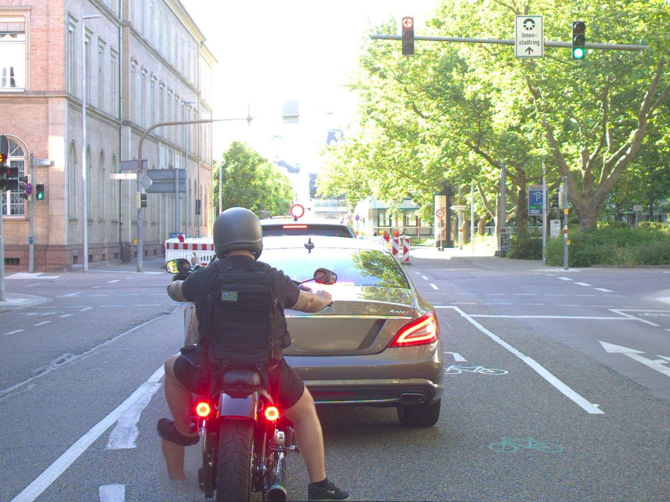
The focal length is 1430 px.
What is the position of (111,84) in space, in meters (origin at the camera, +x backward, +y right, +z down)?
(-55.42, -8.63, -6.39)

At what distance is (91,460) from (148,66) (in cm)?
5521

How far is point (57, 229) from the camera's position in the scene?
159 ft

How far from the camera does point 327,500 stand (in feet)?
24.9

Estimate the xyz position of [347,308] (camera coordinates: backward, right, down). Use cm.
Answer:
(-969, 8, 39)

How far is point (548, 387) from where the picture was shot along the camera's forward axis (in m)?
13.7

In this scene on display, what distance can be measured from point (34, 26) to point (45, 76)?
1.77 metres

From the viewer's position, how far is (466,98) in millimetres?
69316

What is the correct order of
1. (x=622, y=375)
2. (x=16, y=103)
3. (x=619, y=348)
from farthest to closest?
(x=16, y=103), (x=619, y=348), (x=622, y=375)

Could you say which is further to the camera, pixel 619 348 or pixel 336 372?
pixel 619 348

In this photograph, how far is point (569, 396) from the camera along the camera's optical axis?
13.0 meters

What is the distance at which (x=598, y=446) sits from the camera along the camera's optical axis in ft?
32.7

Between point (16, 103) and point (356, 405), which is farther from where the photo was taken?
point (16, 103)

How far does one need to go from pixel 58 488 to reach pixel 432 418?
310 cm

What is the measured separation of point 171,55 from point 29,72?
1708cm

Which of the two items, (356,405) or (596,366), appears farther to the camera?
(596,366)

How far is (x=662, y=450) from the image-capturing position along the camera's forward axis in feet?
32.4

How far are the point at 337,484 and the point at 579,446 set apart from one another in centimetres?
296

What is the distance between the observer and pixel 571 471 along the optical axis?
916 cm

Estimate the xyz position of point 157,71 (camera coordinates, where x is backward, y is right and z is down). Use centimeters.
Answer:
(-6618, -817, -822)

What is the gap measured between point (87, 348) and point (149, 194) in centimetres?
4564

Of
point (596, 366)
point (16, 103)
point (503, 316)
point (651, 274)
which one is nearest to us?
point (596, 366)

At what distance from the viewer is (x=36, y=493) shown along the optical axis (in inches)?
328
